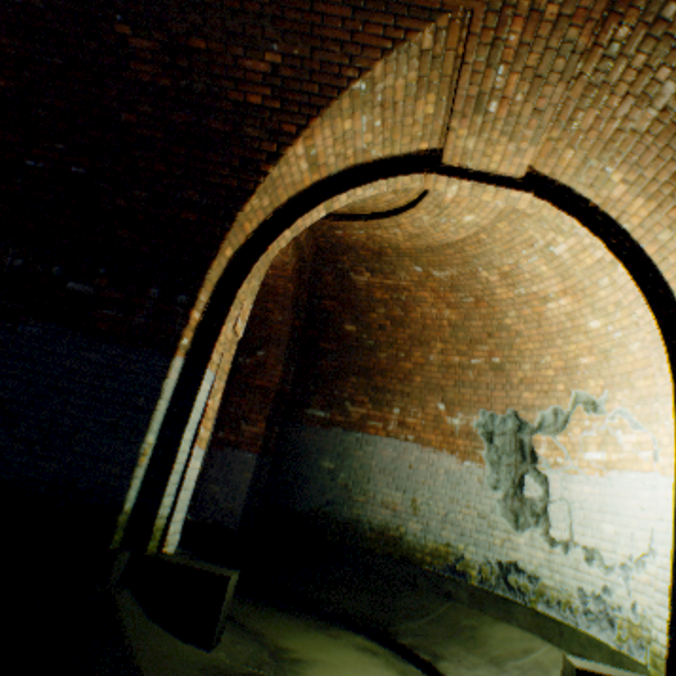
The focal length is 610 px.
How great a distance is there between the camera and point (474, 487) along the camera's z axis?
8675 mm

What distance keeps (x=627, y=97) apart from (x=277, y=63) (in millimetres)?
2696

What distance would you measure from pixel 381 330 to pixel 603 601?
190 inches

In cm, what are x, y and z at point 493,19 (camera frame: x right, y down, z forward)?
(105, -215, 386)

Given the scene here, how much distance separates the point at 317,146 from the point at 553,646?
18.8 feet

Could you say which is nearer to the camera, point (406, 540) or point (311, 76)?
point (311, 76)

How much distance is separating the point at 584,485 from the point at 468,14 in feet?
17.5

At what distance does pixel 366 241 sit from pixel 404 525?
166 inches

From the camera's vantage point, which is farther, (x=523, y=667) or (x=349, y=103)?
(x=523, y=667)

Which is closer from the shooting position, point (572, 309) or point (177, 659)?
point (177, 659)

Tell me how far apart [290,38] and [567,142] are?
8.28 feet

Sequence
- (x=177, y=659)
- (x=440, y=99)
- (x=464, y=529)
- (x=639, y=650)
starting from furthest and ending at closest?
(x=464, y=529) > (x=639, y=650) > (x=440, y=99) > (x=177, y=659)

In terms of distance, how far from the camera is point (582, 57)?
13.5 ft

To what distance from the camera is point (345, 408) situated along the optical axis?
9.98 m

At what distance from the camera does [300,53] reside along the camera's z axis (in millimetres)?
4558

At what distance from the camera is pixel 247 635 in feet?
19.1

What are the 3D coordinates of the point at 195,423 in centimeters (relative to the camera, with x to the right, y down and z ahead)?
(-127, 75, 564)

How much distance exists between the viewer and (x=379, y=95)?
486 centimetres

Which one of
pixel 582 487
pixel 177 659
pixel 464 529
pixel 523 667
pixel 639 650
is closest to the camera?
pixel 177 659

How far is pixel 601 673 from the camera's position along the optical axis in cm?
479

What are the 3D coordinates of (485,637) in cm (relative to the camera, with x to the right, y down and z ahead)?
(171, 340, 725)

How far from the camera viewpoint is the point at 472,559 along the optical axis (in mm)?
8399

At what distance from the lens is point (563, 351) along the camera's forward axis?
298 inches
